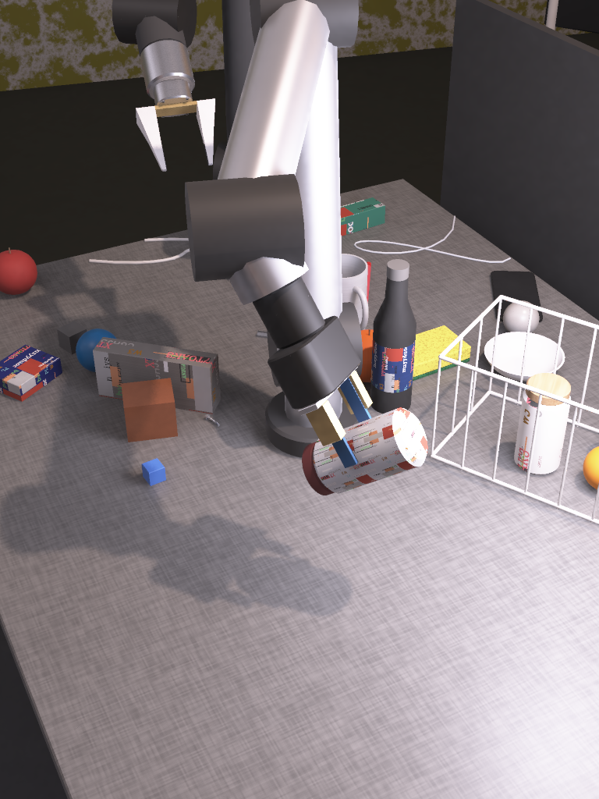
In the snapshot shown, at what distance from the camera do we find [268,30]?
1.209 meters

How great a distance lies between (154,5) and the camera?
5.007 ft

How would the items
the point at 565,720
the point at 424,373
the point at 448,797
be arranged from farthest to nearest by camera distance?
the point at 424,373 > the point at 565,720 > the point at 448,797

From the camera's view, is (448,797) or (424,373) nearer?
(448,797)

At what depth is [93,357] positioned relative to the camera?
5.157 ft

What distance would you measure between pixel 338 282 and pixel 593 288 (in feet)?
2.329

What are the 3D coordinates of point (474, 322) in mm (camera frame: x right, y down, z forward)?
(235, -103, 1455)

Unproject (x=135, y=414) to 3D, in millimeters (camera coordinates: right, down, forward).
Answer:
(-227, 21, 1499)

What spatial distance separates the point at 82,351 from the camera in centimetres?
162.4

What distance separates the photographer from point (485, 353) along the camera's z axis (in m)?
1.645

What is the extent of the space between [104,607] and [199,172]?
2844mm

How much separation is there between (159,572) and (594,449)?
0.585m

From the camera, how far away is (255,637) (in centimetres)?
123.7

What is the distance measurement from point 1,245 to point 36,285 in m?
1.708

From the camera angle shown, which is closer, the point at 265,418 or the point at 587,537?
the point at 587,537

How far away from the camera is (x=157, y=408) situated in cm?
150.0

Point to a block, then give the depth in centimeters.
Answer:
[154, 472], 143.9 centimeters

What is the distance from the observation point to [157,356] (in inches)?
60.97
